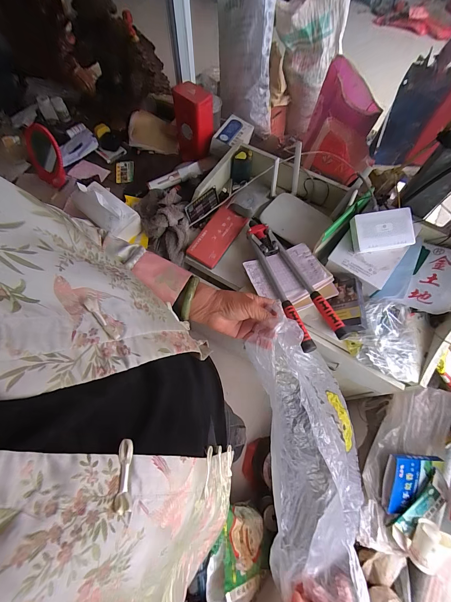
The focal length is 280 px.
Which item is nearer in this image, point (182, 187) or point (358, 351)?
point (358, 351)

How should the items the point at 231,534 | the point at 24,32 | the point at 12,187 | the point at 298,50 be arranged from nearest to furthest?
the point at 12,187 → the point at 231,534 → the point at 24,32 → the point at 298,50

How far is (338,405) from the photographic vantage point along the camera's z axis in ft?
1.76

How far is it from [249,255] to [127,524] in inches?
23.69

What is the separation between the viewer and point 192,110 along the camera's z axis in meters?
0.79

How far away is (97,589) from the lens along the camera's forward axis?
0.17m

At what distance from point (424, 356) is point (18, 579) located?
77.9 cm

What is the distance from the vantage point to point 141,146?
35.62 inches

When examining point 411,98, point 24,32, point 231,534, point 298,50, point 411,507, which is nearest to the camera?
point 411,507

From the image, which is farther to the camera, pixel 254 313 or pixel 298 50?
pixel 298 50

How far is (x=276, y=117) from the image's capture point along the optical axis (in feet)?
5.65

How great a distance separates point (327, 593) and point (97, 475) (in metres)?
0.35

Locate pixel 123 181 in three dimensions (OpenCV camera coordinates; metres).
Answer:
(-0.325, -0.379, 0.882)

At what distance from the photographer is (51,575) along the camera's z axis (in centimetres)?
14.6

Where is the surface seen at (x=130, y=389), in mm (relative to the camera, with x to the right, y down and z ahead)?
(-81, 76, 236)

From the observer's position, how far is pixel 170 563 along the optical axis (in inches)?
9.50

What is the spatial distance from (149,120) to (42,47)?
0.46 metres

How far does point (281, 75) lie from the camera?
151.8 centimetres

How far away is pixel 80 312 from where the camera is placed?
24.5 centimetres

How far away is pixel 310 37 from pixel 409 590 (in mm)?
2367

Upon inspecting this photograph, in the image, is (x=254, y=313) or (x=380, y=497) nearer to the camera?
(x=254, y=313)

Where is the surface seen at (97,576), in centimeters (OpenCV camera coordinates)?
(-7.7, 16.6, 16.7)

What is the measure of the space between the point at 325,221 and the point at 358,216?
0.11 m
